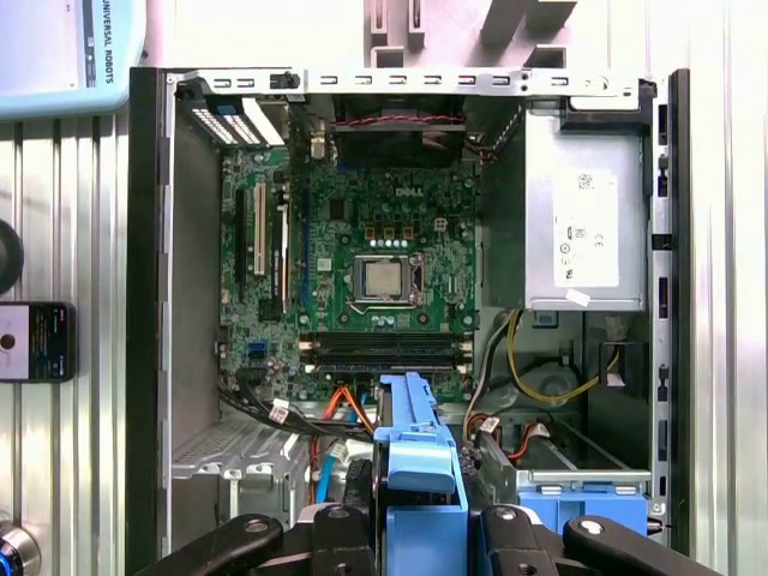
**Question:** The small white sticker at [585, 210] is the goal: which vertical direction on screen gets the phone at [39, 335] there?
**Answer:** up

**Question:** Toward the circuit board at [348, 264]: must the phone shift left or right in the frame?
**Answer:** right

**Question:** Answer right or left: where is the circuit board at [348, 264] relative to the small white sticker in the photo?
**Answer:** left

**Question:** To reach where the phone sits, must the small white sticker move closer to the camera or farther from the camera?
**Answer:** farther

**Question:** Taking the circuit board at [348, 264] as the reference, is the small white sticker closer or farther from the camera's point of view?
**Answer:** closer

